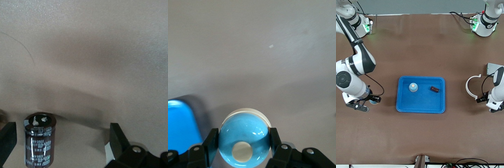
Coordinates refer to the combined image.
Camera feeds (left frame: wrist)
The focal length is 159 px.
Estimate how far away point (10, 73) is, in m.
0.154
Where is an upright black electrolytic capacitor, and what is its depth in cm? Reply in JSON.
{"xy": [39, 141], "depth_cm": 14.0}
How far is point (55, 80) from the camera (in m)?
0.153
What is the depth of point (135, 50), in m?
0.140
